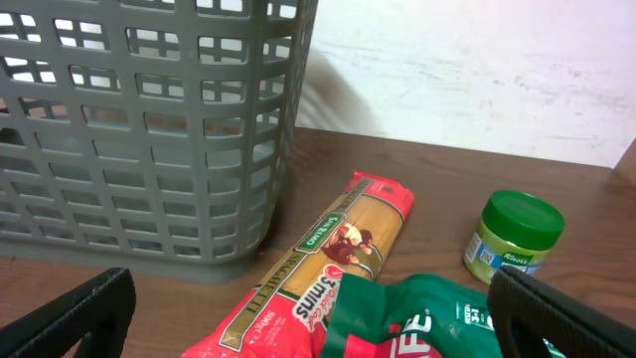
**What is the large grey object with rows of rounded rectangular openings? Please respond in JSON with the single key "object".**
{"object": "plastic basket"}

**How far into the scene is the crinkled green foil bag @ (417, 313), counting from the camera, in inches? A rough figure will do. Use a full sentence.**
The crinkled green foil bag @ (417, 313) has a depth from the camera of 9 inches.

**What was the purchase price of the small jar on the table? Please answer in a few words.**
Cannot be determined from the photo.

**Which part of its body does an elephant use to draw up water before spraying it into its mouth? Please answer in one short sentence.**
An elephant uses its trunk to draw up water.

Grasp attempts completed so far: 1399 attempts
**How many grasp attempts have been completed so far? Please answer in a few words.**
1399 attempts.

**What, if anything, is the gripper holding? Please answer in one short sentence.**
The gripper does not appear to be holding anything.

